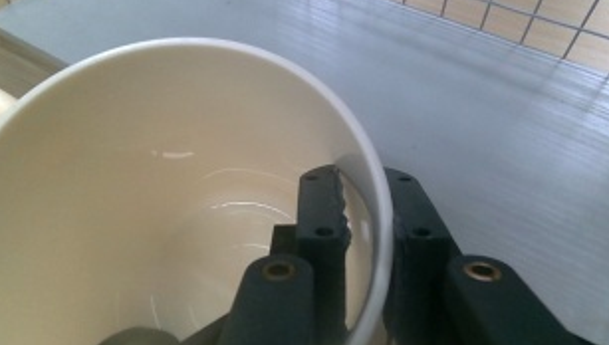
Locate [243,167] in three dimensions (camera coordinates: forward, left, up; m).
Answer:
(0.182, 0.026, 0.002)

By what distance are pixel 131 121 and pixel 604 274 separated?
0.629 ft

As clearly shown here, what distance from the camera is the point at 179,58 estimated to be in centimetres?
13.6

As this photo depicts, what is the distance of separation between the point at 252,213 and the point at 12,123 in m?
0.097

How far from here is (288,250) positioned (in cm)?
8.4

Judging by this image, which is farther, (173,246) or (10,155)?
(173,246)

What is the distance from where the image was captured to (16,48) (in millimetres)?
299

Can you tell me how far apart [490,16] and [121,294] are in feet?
0.911

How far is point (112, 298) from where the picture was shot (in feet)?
0.542

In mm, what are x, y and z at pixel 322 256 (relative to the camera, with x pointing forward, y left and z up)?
(79, -3, -15)

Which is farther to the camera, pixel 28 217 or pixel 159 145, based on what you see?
pixel 159 145

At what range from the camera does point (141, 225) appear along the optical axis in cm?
17.7

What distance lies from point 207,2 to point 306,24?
7.2 centimetres

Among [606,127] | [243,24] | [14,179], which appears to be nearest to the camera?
[14,179]

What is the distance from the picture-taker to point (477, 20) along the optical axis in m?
0.285

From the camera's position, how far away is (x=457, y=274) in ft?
0.229

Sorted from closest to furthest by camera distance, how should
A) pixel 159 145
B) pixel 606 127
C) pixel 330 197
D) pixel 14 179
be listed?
pixel 330 197 → pixel 14 179 → pixel 159 145 → pixel 606 127

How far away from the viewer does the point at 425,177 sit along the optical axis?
0.200 metres

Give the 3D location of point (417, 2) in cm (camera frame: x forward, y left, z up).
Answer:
(30.2, -8.0, 12.0)

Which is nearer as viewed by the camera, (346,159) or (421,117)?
(346,159)

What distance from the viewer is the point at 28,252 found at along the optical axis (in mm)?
122

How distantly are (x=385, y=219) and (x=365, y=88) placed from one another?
15.9 centimetres

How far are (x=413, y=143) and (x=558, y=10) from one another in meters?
0.178
